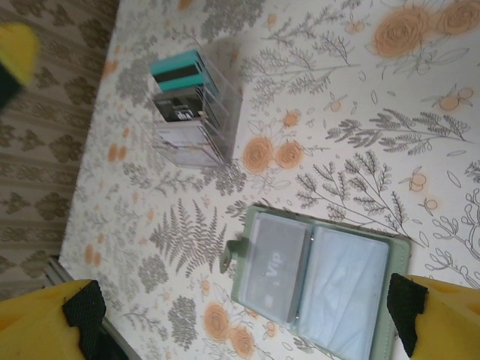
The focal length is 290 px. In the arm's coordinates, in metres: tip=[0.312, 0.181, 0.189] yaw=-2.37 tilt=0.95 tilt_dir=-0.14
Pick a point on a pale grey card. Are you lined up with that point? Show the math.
Pale grey card: at (276, 264)
Spot straight below the gripper: (390, 270)
Offset right in the image ≈ -0.101 m
Offset up in the image ≈ 0.005 m
Image right, in the arm's axes = (cos(yaw), sin(yaw)) = (cos(-2.37), sin(-2.37)) = (-0.717, -0.697)
Image up, in the arm's axes = (-sin(yaw), cos(yaw)) = (0.697, -0.717)
Move = offset right × image right + offset up × image up = -0.101 × (-0.717, -0.697) + 0.005 × (0.697, -0.717) = (0.076, 0.067) m
Goal = tip + move = (0.312, 0.181) + (0.076, 0.067) = (0.388, 0.248) m
Distance to move = √(0.076² + 0.067²) = 0.101 m
Lined up (within 0.02 m)? 0.101 ≥ 0.02, so no
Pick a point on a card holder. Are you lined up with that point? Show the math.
Card holder: at (345, 292)
Spot straight below the gripper: (390, 270)
Offset right in the image ≈ -0.037 m
Offset up in the image ≈ -0.017 m
Image right, in the arm's axes = (cos(yaw), sin(yaw)) = (cos(-2.37), sin(-2.37)) = (-0.717, -0.697)
Image up, in the arm's axes = (-sin(yaw), cos(yaw)) = (0.697, -0.717)
Move = offset right × image right + offset up × image up = -0.037 × (-0.717, -0.697) + (-0.017) × (0.697, -0.717) = (0.015, 0.038) m
Goal = tip + move = (0.312, 0.181) + (0.015, 0.038) = (0.327, 0.219) m
Distance to move = √(0.015² + 0.038²) = 0.041 m
Lined up (within 0.02 m)? 0.041 ≥ 0.02, so no
